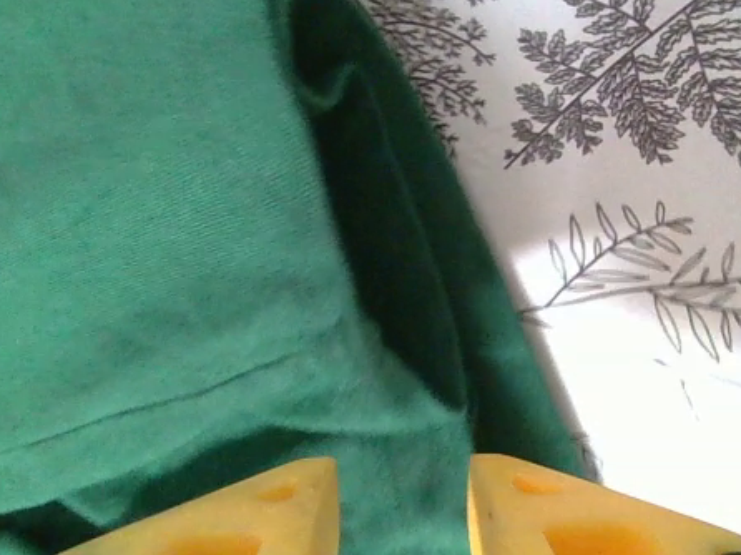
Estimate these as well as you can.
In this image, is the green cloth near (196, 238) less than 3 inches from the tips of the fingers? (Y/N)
Y

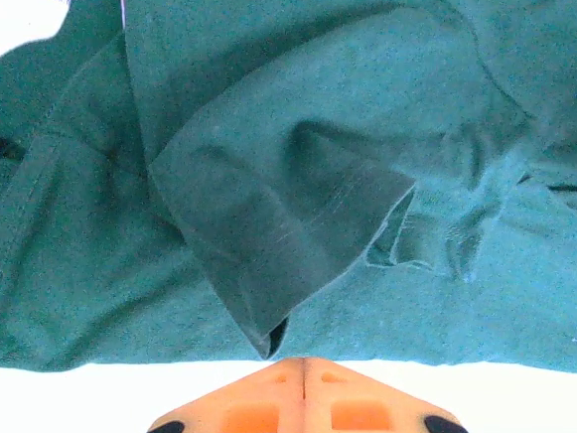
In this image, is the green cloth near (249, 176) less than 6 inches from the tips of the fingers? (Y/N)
Y

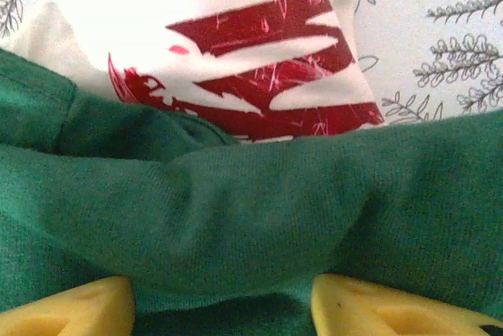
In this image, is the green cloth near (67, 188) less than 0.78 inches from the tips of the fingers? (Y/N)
N

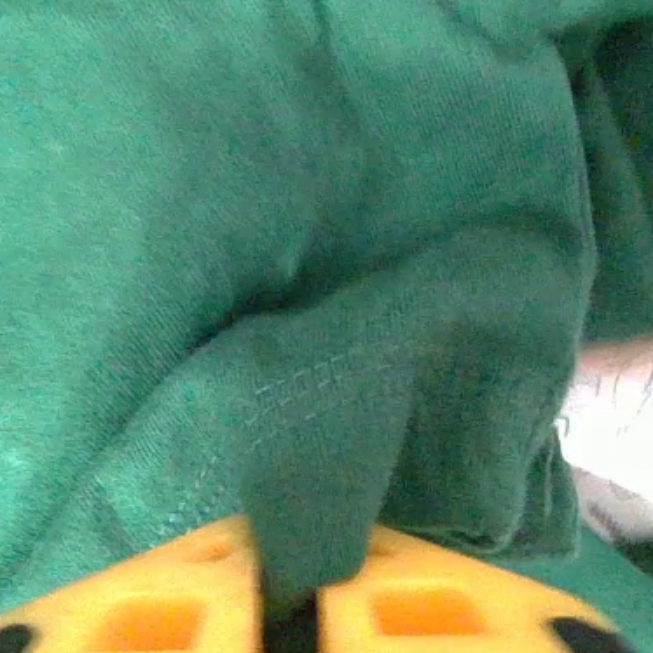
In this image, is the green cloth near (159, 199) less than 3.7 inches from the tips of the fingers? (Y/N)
Y

